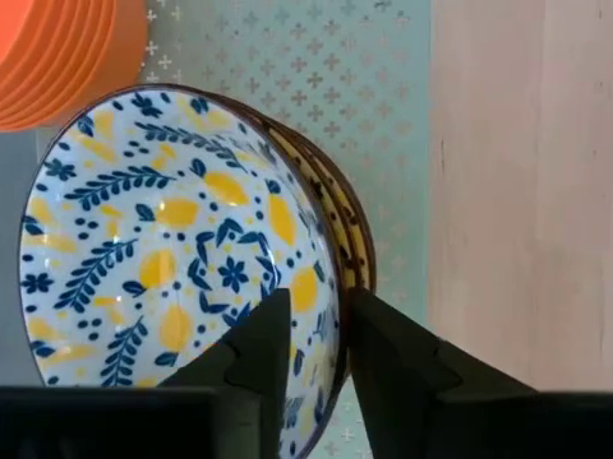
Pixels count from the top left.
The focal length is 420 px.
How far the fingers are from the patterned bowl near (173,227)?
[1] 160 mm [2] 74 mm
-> [2] 74 mm
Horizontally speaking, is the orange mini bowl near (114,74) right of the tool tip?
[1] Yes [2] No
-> [2] No
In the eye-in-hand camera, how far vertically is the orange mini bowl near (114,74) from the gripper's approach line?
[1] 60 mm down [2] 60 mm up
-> [2] 60 mm up
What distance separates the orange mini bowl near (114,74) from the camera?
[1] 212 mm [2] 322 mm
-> [1] 212 mm
